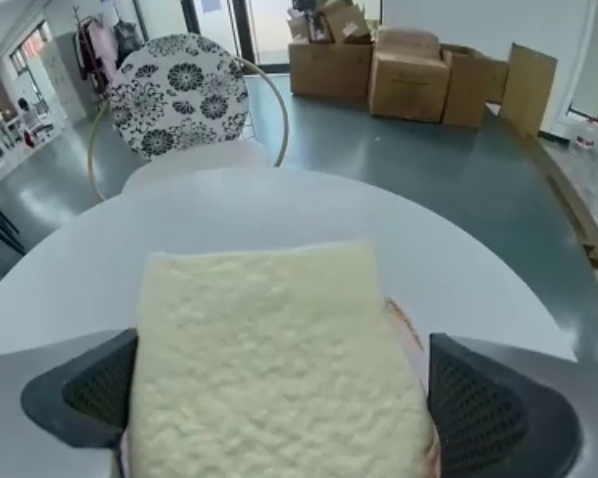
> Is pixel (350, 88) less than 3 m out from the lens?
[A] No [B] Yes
[B] Yes
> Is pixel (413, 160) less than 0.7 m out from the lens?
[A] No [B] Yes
[A] No
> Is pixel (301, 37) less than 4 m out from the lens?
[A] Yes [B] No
[A] Yes
